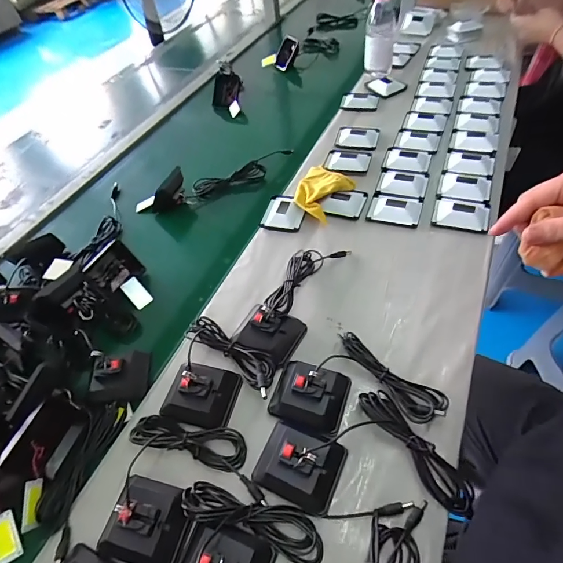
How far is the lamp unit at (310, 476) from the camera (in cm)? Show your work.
Opposite edges: (261, 453), (337, 483)
Actual size ≈ 7.9 cm
Size in pixels = √((337 - 261)² + (483 - 453)²) = 82 px
Focal length ≈ 390 px
Depth = focal length · actual size / size in pixels = 390 · 7.9 / 82 = 37.6 cm
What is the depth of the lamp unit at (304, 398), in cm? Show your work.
Opposite edges: (274, 388), (344, 409)
Actual size ≈ 7.8 cm
Size in pixels = √((344 - 274)² + (409 - 388)²) = 73 px
Depth = focal length · actual size / size in pixels = 390 · 7.8 / 73 = 41.7 cm
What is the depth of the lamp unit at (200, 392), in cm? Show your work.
Opposite edges: (171, 384), (233, 406)
Actual size ≈ 7.3 cm
Size in pixels = √((233 - 171)² + (406 - 384)²) = 66 px
Depth = focal length · actual size / size in pixels = 390 · 7.3 / 66 = 43.1 cm
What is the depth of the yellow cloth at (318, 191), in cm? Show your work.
Opposite edges: (342, 173), (308, 214)
Actual size ≈ 8.9 cm
Size in pixels = √((342 - 308)² + (214 - 173)²) = 53 px
Depth = focal length · actual size / size in pixels = 390 · 8.9 / 53 = 65.5 cm
